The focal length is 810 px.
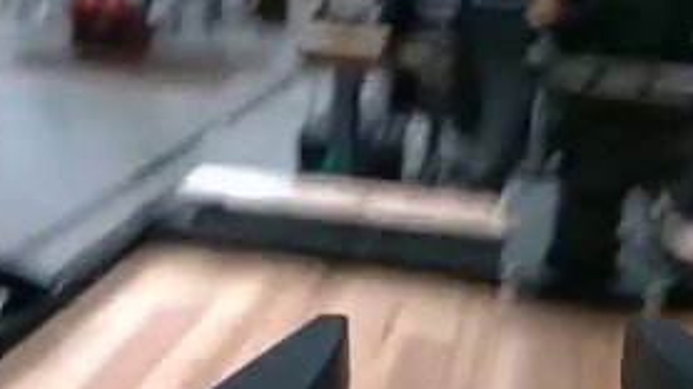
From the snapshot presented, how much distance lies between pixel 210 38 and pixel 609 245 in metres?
5.108

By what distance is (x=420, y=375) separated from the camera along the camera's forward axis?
529 millimetres

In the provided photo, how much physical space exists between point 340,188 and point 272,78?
3.999m

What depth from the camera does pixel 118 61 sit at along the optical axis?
17.614ft

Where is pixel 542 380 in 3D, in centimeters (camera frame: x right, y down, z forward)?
(13.0, 12.3, 52.1)

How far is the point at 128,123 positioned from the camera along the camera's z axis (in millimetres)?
4055

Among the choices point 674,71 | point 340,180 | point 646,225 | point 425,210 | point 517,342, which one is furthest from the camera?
point 340,180

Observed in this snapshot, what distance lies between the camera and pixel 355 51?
5.687ft

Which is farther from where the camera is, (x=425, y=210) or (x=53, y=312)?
(x=425, y=210)

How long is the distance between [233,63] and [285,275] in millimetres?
4750

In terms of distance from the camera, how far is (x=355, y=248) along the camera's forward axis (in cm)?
68.2

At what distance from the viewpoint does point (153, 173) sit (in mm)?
3348

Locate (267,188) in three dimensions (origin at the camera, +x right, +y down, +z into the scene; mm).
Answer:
(-75, -6, 815)

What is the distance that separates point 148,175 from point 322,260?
2.749 meters

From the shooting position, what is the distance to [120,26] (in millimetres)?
5225

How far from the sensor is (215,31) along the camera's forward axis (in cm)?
540.4

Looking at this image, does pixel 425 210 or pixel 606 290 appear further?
pixel 425 210

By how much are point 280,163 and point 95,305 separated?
9.175ft

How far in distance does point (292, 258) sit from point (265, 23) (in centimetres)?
468.4

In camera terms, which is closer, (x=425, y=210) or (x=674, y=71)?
(x=674, y=71)

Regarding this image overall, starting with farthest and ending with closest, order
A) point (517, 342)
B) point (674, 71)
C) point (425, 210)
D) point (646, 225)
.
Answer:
1. point (425, 210)
2. point (646, 225)
3. point (517, 342)
4. point (674, 71)

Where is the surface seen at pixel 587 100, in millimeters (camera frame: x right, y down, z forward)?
(96, -37, 314)

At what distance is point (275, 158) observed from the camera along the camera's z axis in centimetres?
344.0
